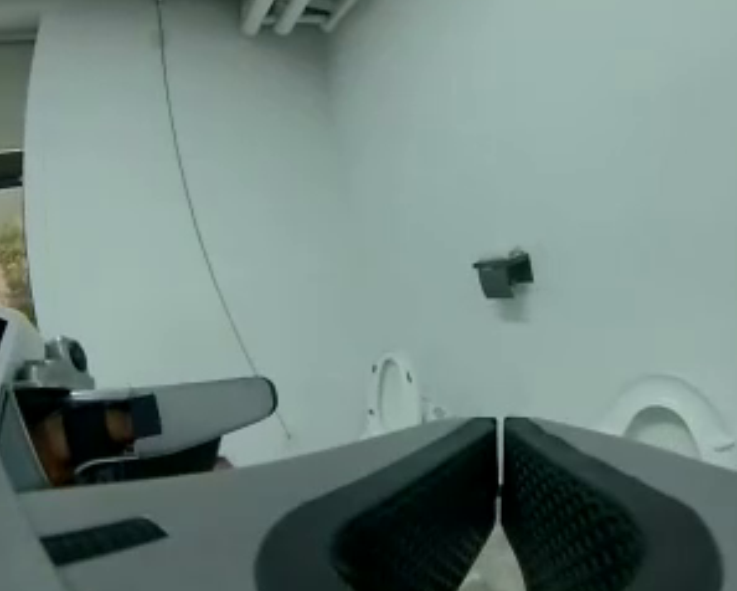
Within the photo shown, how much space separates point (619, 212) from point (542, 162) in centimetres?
29.8

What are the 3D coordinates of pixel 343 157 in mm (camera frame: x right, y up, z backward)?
(-162, 750, -2054)

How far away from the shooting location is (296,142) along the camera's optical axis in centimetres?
199.5

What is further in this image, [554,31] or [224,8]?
[224,8]

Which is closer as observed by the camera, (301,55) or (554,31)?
(554,31)

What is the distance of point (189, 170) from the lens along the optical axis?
177.2 cm

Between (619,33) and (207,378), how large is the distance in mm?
2058

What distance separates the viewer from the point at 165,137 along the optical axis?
1719mm

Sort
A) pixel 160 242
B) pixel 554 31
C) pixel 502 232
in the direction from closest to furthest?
pixel 554 31 < pixel 502 232 < pixel 160 242

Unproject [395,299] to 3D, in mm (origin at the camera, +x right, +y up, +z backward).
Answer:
(131, -20, -1895)

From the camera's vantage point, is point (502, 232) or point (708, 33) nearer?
point (708, 33)

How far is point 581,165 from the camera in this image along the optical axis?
2.965 ft

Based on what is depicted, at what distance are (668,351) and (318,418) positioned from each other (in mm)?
1650

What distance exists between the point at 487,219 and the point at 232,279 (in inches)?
48.26

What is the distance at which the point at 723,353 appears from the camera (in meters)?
0.677

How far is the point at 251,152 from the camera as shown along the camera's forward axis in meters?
1.898

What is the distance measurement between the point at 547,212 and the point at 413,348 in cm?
101.9

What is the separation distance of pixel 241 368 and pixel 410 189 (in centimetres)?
114.1

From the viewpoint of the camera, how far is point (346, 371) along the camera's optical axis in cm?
206.3

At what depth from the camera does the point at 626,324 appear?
2.973 feet

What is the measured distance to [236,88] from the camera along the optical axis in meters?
1.860

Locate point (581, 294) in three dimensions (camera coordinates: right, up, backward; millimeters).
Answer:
(634, -11, -1013)

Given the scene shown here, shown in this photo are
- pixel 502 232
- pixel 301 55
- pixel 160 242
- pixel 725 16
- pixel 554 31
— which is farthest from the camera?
pixel 301 55
